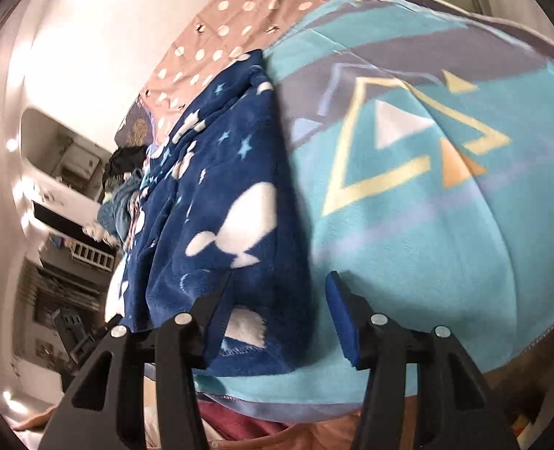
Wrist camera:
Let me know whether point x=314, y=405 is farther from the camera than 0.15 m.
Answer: no
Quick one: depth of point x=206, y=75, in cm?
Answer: 92.2 cm
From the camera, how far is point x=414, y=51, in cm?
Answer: 15.4 cm
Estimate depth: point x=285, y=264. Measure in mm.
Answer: 131 mm
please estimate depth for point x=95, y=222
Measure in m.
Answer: 2.651 m
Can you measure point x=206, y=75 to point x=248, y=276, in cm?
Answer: 117.3 cm
